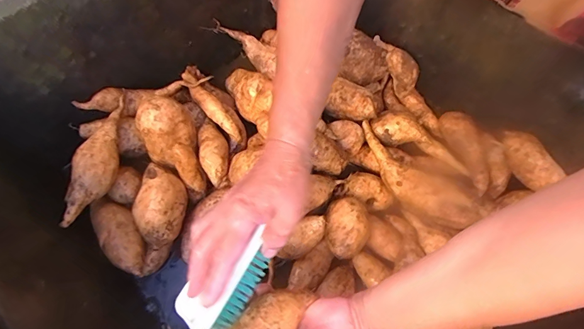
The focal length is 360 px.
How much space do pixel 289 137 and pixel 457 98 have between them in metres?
0.341

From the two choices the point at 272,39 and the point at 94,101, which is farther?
the point at 272,39

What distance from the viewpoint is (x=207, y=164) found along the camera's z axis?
1.464 feet

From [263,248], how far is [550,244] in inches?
8.45

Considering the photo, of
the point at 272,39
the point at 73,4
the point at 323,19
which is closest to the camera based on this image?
the point at 323,19

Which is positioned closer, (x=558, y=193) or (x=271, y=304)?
(x=558, y=193)

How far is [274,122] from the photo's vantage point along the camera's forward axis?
0.320 metres

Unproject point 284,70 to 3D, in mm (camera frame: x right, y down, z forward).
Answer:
(-7, -82, 321)

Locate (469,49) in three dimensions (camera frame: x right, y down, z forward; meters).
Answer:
(0.231, -0.150, 0.492)

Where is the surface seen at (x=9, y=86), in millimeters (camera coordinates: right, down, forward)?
(-325, -89, 404)

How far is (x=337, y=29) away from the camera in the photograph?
1.052 ft

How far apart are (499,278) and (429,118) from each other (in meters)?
0.330

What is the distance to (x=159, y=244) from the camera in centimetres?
43.0

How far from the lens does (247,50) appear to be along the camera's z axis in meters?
0.557

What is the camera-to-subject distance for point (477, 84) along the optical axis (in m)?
0.507

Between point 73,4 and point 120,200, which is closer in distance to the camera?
point 73,4

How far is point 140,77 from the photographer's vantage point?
1.696 ft

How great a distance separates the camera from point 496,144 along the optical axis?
1.505 feet

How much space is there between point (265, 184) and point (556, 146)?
15.06 inches

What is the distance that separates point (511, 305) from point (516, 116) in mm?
305

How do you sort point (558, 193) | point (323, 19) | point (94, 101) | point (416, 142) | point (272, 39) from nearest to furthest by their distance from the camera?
point (558, 193)
point (323, 19)
point (94, 101)
point (416, 142)
point (272, 39)

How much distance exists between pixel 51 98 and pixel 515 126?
0.599m

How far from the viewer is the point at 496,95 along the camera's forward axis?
49.3 cm
